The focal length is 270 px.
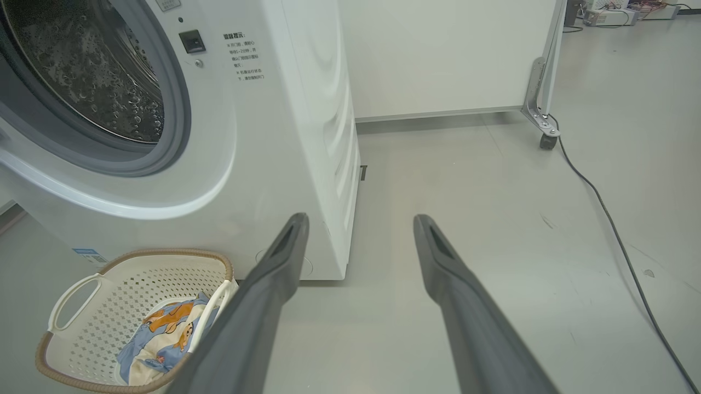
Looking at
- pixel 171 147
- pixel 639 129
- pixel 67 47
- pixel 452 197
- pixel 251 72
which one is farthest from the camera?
pixel 639 129

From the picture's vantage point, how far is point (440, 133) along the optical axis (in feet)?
3.326

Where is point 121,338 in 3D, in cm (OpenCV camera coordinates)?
(-46.0, 24.7, 53.2)

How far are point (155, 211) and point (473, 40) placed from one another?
0.943 meters

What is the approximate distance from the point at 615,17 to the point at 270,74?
3250mm

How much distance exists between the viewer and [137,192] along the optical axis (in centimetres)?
44.6

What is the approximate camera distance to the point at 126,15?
0.269m

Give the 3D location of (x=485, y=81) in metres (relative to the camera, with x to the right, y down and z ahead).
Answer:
(0.451, -0.447, 0.868)

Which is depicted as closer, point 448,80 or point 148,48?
point 148,48

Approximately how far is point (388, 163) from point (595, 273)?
0.615 metres

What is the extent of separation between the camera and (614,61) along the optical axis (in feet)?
4.320

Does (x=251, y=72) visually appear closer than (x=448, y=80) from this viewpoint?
Yes

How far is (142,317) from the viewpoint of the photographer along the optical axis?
57.2cm

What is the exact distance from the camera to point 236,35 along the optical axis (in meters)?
0.262

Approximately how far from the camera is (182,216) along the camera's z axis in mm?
445

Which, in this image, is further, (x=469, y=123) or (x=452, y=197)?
(x=469, y=123)

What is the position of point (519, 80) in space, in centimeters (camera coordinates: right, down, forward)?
(56.1, -44.9, 85.5)

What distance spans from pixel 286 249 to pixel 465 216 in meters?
0.671

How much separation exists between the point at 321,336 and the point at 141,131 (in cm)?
51.2

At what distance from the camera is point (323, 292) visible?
1.886ft

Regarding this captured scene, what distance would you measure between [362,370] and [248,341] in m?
0.451

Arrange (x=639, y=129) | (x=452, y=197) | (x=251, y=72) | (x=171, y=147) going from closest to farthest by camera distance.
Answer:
(x=251, y=72) → (x=171, y=147) → (x=452, y=197) → (x=639, y=129)

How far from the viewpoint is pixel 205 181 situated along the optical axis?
1.360 feet
